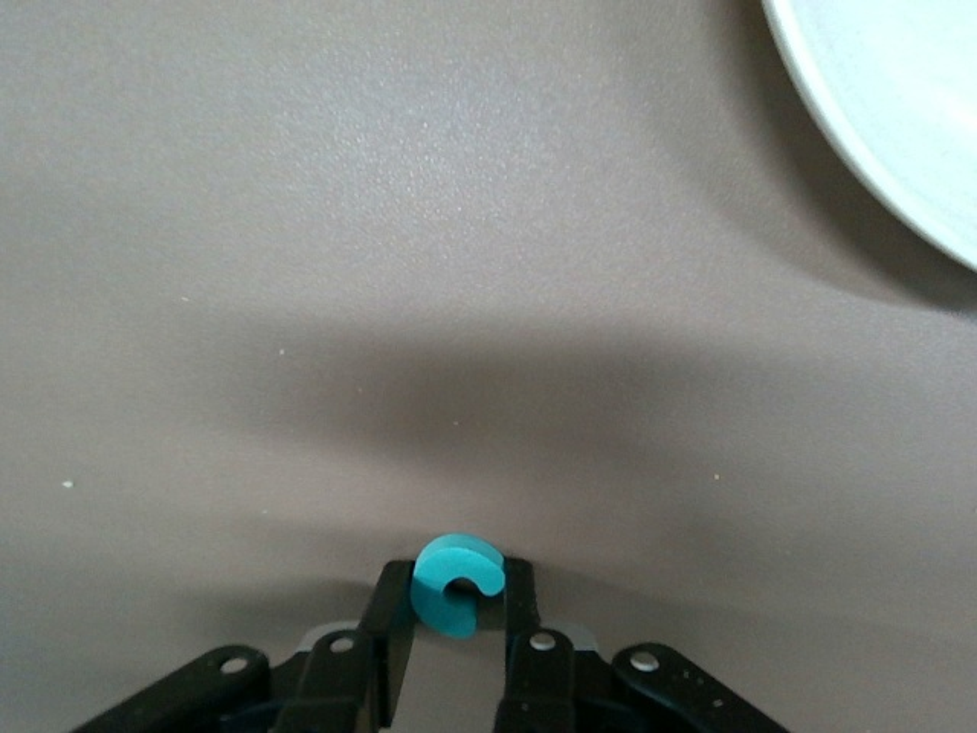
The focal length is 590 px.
- tell me up or down in the wrist image to point at the plate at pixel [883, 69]
Use a full sentence.
- As shown by the wrist cam, the gripper reaches the plate in aim by moving up.
- Camera-to-plate range? No need to be exact. Use a full sentence.
- The camera sees the plate at a depth of 0.13 m.
- Sideways, where's the plate compared to the fingertips? No need to be exact. Use a full sentence.
- The lateral move that lines the hand up with the plate is 0.10 m right.
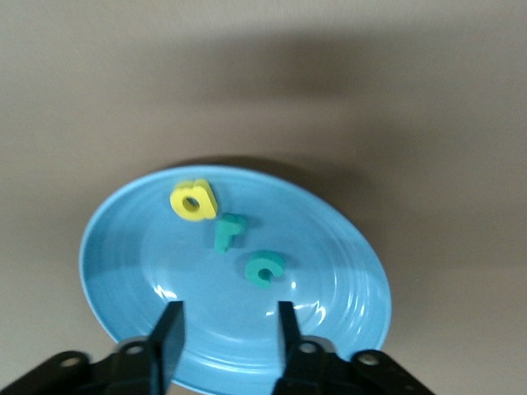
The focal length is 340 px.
- tell me up or down in the wrist image to point at the blue plate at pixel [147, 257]
Use a full sentence.
- As shown by the wrist cam, the gripper reaches the blue plate in aim by moving up.
- Camera-to-blue plate range? No need to be exact. Use a full sentence.
- The camera sees the blue plate at a depth of 0.23 m.
- Sideways, where's the blue plate compared to the fingertips? No need to be exact. Use a full sentence.
- The lateral move that lines the hand up with the blue plate is 0.06 m left.
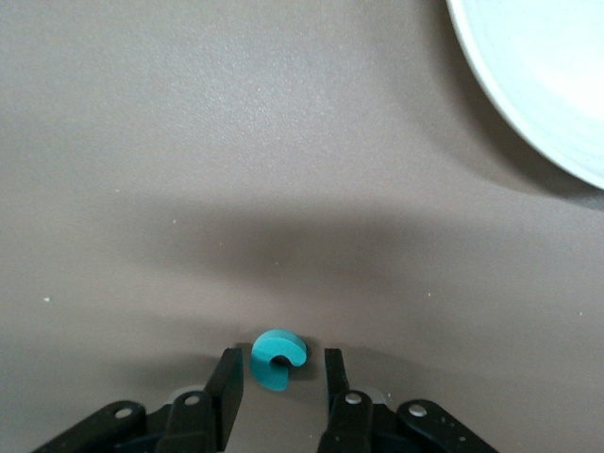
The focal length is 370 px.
- tell me up or down in the wrist image to point at the plate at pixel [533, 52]
Use a full sentence.
- As shown by the wrist cam, the gripper reaches the plate in aim by moving up.
- Camera-to-plate range? No need to be exact. Use a full sentence.
- The camera sees the plate at a depth of 0.14 m.
- Sideways, where's the plate compared to the fingertips? No need to be exact. Use a full sentence.
- The lateral move that lines the hand up with the plate is 0.10 m right.
